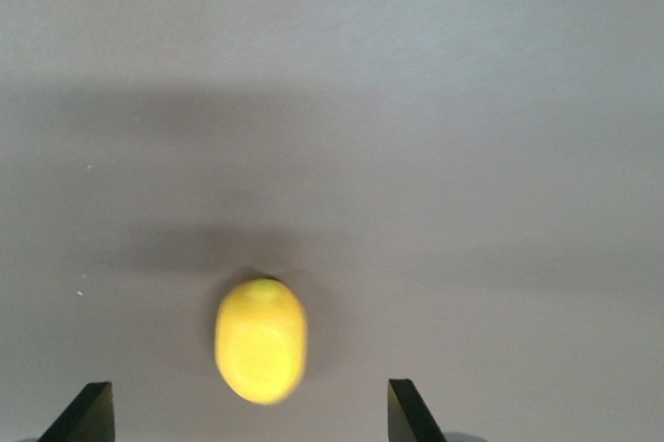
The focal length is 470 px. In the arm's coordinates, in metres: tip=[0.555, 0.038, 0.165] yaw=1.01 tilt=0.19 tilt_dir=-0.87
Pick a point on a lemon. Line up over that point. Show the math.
Lemon: at (262, 340)
Where the gripper would land: (277, 233)
Offset right in the image ≈ -0.006 m
Offset up in the image ≈ -0.050 m
Image right, in the arm's axes = (cos(yaw), sin(yaw)) = (cos(1.01), sin(1.01)) = (0.532, 0.847)
Image up, in the arm's axes = (-sin(yaw), cos(yaw)) = (-0.847, 0.532)
Move = offset right * image right + offset up * image up = -0.006 * (0.532, 0.847) + (-0.050) * (-0.847, 0.532) = (0.039, -0.032) m
New position = tip + move = (0.555, 0.038) + (0.039, -0.032) = (0.594, 0.006) m
Distance to move = sqrt(0.039^2 + (-0.032)^2) = 0.050 m
Already lined up (within 0.02 m)? 0.050 >= 0.02, so no
